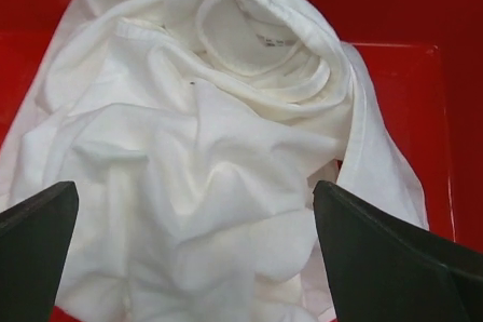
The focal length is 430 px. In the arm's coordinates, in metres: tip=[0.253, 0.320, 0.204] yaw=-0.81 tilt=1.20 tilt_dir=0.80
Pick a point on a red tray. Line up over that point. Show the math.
Red tray: at (438, 35)
Going straight down, the gripper lands at: (206, 215)
Gap right in the picture ≈ 0.176 m
Gap up in the picture ≈ 0.154 m
Picture right, in the arm's axes = (cos(yaw), sin(yaw)) = (cos(-0.81), sin(-0.81)) = (0.689, -0.724)
Picture up, in the arm's axes = (-sin(yaw), cos(yaw)) = (0.724, 0.689)
Move = gap right * picture right + gap up * picture up = 0.176 * (0.689, -0.724) + 0.154 * (0.724, 0.689) = (0.233, -0.021) m
Target = tip + move = (0.253, 0.320) + (0.233, -0.021) = (0.486, 0.299) m
Distance to move = sqrt(0.233^2 + (-0.021)^2) = 0.234 m
Lined up before moving (within 0.02 m)? 0.234 >= 0.02, so no
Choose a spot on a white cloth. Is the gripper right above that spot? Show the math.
White cloth: at (195, 101)
Going straight down, the gripper lands at: (206, 215)
Gap right in the picture ≈ -0.007 m
Gap up in the picture ≈ 0.066 m
Picture right, in the arm's axes = (cos(yaw), sin(yaw)) = (cos(-0.81), sin(-0.81)) = (0.689, -0.724)
Picture up, in the arm's axes = (-sin(yaw), cos(yaw)) = (0.724, 0.689)
Move = gap right * picture right + gap up * picture up = -0.007 * (0.689, -0.724) + 0.066 * (0.724, 0.689) = (0.043, 0.051) m
Target = tip + move = (0.253, 0.320) + (0.043, 0.051) = (0.296, 0.371) m
Distance to move = sqrt(0.043^2 + 0.051^2) = 0.067 m
Lined up (within 0.02 m)? 0.067 >= 0.02, so no
